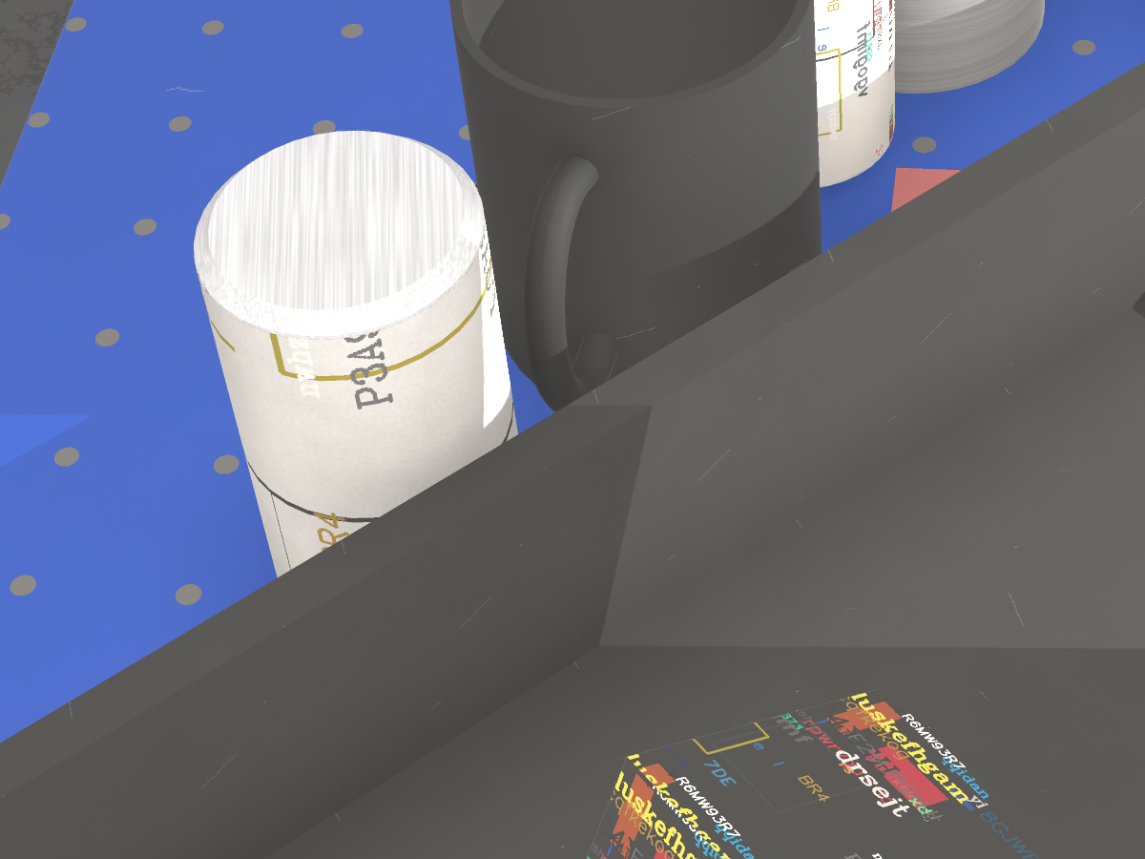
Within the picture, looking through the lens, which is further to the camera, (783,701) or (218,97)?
(218,97)

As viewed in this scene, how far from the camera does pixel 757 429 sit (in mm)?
681

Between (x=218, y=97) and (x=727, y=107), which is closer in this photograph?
(x=727, y=107)

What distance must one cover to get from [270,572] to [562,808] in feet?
0.361

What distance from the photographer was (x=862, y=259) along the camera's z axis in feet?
2.214

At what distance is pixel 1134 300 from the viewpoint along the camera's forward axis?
2.473 feet

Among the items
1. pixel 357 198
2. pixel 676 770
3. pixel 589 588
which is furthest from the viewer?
pixel 589 588

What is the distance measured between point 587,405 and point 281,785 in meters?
0.112

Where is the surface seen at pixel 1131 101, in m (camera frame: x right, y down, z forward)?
(0.140, -0.082, 0.704)

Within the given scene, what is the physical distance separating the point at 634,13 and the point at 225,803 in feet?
0.811

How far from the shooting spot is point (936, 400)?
2.372 feet

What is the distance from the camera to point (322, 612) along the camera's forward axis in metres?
0.620

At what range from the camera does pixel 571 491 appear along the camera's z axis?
650 mm

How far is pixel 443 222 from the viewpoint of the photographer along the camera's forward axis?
62.8cm

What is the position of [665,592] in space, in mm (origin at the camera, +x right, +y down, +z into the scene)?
(23, 40, 699)

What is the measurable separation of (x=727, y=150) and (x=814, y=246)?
67mm

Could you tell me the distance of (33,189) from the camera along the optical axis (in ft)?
2.725

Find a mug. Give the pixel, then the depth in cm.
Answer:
[635, 170], 68.0 cm
